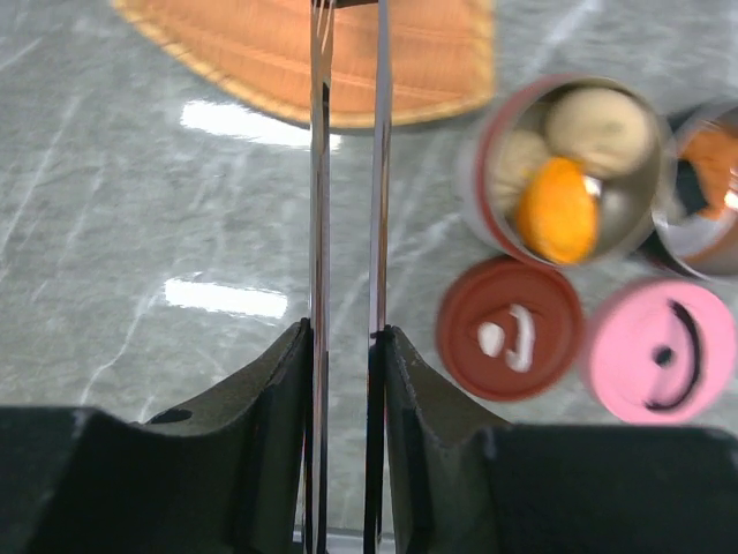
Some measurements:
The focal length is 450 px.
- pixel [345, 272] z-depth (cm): 33.9
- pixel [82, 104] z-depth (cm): 30.1
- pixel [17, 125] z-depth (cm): 30.0
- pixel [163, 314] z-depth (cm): 33.4
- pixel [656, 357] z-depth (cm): 35.6
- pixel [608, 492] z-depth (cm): 3.1
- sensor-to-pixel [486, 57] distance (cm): 27.9
